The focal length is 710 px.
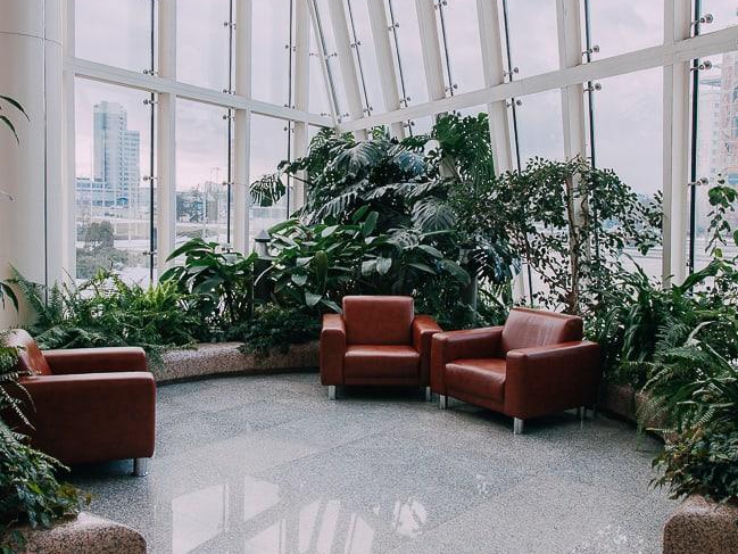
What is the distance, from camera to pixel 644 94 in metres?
6.31

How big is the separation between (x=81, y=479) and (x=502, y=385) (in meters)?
2.77

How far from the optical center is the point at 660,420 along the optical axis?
14.8 ft

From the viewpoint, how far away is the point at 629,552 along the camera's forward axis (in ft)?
10.2

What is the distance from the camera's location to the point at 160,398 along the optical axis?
19.4 ft

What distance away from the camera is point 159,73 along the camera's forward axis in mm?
8132

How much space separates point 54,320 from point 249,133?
4.12 meters

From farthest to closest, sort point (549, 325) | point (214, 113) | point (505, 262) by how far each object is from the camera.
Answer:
point (214, 113), point (505, 262), point (549, 325)

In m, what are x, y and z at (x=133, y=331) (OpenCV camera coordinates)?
(-2.05, 0.47, 6.30)

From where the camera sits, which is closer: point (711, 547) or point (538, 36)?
point (711, 547)

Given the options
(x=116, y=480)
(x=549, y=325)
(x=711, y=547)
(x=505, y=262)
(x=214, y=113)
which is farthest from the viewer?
(x=214, y=113)

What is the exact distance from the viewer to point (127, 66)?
7836mm

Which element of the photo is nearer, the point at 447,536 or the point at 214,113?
the point at 447,536

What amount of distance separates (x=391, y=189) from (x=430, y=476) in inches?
181

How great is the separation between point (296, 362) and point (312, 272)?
0.91m

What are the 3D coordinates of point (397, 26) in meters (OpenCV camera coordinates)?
(0.37, -3.17, 8.96)

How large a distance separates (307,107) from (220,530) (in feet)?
25.1

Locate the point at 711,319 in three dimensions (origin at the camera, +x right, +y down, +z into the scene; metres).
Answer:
(2.43, 0.30, 4.92)

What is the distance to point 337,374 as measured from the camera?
19.3ft

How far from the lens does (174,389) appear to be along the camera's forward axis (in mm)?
6261

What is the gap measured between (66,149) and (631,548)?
6538 millimetres

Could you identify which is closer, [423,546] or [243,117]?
[423,546]

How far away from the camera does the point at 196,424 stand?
202 inches
